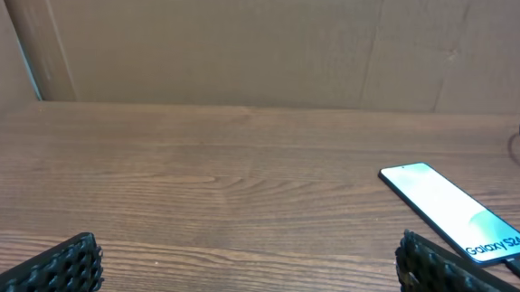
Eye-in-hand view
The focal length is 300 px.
* **the phone located at (478, 234) horizontal offset from tool tip:** Right: 9.7 in.
* **fingertip plane to the phone located at (478, 234):** 6.3 in.
